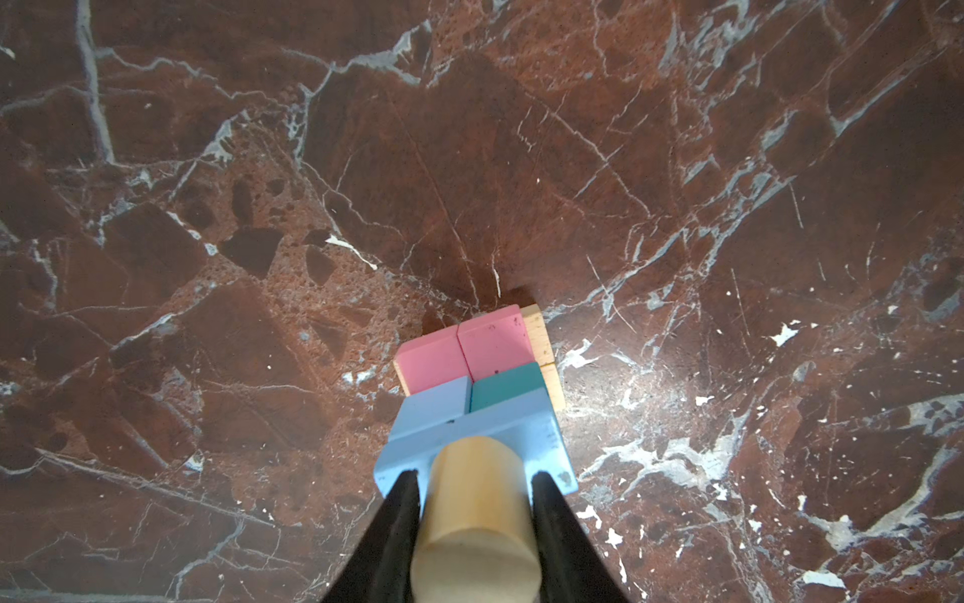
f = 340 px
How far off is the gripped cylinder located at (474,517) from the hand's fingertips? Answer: The fingertips are 1.8 centimeters from the gripped cylinder located at (474,517).
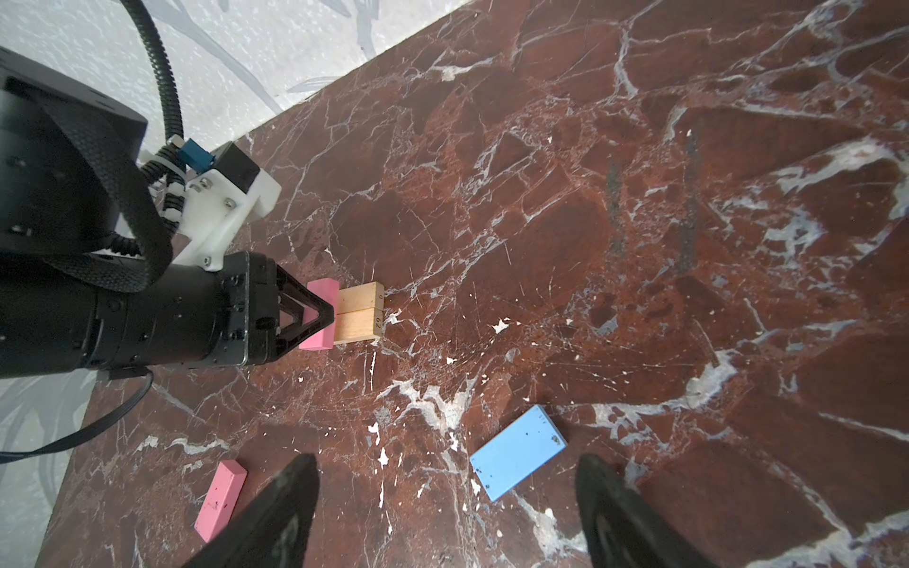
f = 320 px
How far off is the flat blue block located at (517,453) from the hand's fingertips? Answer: The fingertips are 13.8 centimeters from the flat blue block located at (517,453).
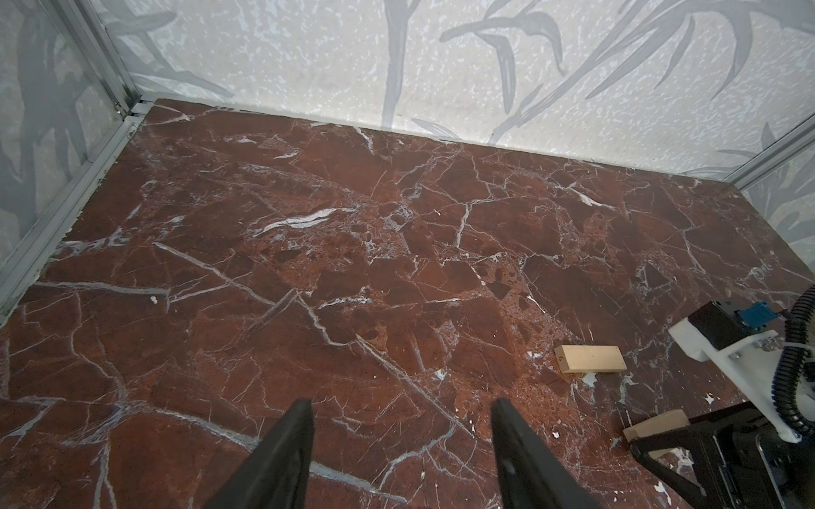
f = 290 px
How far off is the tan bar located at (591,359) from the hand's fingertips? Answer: The fingertips are 30.5 centimeters from the tan bar located at (591,359).
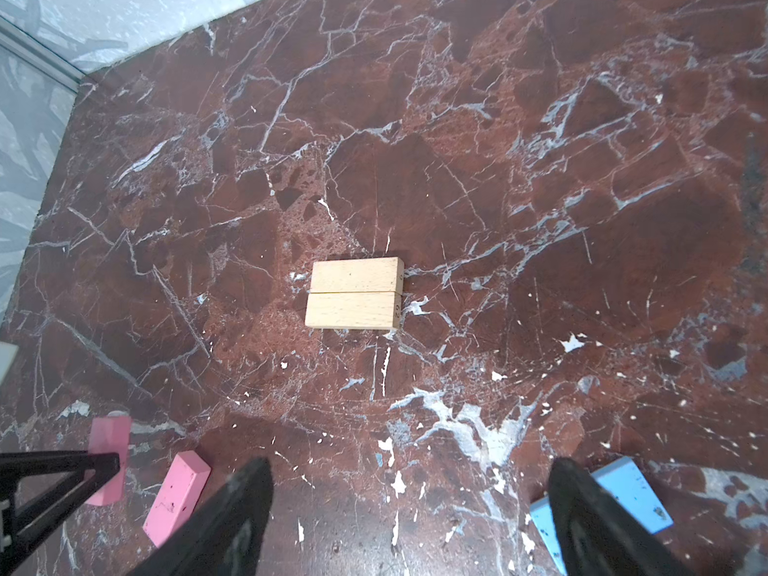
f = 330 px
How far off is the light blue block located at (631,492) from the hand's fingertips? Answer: The fingertips are 14.6 centimeters from the light blue block located at (631,492).
